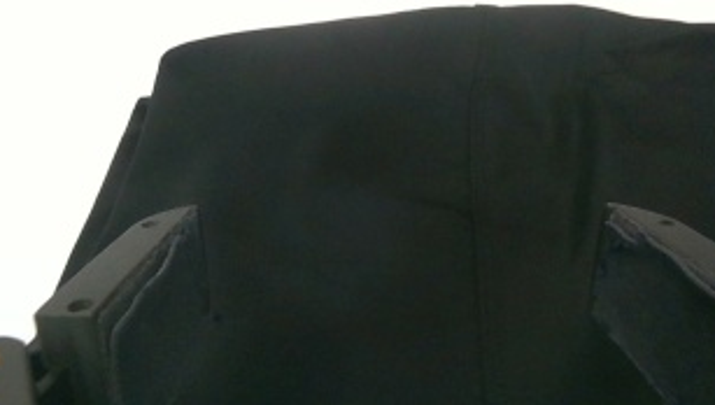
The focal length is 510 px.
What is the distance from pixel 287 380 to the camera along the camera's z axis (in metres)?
0.16

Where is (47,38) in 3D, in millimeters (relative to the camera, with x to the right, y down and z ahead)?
(-148, -79, 238)

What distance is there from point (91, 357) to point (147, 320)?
0.44 inches

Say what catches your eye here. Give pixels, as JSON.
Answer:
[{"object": "dark cloth", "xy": [380, 119]}]

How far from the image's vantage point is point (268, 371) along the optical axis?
0.539 feet

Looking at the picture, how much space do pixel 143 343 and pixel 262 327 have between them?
97 millimetres

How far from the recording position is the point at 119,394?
66 mm

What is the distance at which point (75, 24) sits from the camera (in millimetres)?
244

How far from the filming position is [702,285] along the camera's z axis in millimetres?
71

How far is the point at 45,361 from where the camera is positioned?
0.210ft

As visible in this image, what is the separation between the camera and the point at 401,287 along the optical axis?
16.9cm

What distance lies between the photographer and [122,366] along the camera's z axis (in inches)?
2.63

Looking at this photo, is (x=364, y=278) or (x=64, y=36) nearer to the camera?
(x=364, y=278)

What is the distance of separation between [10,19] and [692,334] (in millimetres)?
297

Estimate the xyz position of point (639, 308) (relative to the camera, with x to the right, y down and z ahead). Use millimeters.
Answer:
(47, 18, 84)
